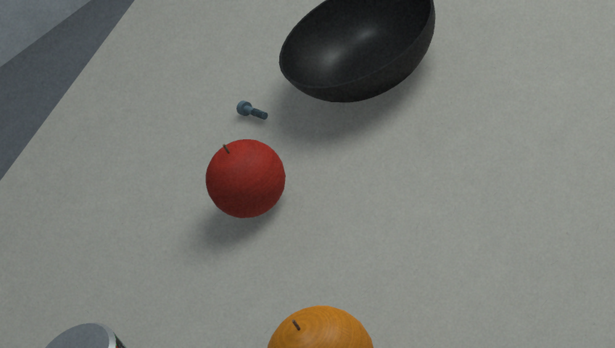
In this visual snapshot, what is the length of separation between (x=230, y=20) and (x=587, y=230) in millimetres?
615

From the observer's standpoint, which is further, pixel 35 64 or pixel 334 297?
pixel 35 64

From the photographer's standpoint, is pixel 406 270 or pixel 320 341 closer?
pixel 320 341

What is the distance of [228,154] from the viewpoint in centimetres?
107.3

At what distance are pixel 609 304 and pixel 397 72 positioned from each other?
343 millimetres

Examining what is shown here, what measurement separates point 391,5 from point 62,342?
1.561 feet

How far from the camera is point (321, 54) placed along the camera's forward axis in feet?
4.00

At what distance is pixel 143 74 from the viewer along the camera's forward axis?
1.39 metres

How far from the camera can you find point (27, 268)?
3.956 feet

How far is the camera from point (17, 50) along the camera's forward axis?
3331 mm

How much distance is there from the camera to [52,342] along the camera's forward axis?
3.419 feet

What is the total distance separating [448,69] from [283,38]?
0.799 feet

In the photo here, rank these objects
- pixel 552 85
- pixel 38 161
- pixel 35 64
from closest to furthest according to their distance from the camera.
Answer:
pixel 552 85, pixel 38 161, pixel 35 64

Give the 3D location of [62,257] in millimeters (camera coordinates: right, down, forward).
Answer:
(-248, 85, 1193)

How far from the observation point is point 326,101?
114.9 centimetres

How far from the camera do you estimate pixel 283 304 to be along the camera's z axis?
1.00 metres

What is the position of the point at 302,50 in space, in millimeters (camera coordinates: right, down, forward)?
(-6, -127, 1212)

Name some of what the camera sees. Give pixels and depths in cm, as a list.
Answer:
- bowl (357, 47): 122.4 cm
